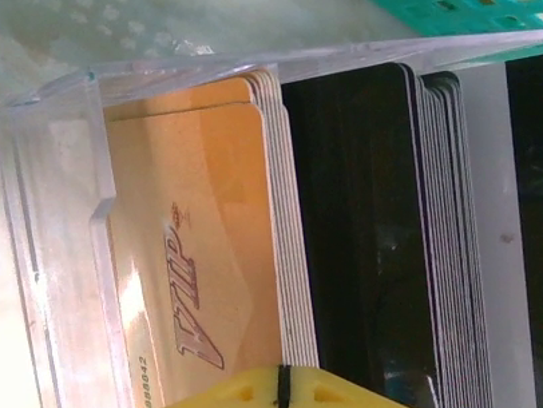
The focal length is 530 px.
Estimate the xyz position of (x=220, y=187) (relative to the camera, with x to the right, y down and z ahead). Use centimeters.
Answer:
(-0.9, -0.3, 9.7)

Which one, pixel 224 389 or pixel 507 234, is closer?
pixel 224 389

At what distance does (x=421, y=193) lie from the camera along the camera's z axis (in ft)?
0.32

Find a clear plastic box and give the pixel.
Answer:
[55,270]

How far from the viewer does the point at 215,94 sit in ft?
0.31

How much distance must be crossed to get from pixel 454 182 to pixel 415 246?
1.6cm

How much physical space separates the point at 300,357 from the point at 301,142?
41mm

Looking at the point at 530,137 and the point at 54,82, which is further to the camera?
the point at 54,82

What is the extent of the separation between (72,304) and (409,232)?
0.09 metres

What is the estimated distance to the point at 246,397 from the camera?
0.257 feet

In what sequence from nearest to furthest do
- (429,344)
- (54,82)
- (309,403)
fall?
1. (309,403)
2. (429,344)
3. (54,82)

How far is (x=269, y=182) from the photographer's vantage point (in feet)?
0.30

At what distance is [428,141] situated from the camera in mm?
98

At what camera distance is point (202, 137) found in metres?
0.10

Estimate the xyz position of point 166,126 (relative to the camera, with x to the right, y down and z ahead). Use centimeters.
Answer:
(-2.1, -1.5, 10.4)

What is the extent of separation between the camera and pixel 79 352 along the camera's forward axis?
0.448ft

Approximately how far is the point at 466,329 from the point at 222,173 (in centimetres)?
5.7

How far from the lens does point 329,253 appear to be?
105 millimetres
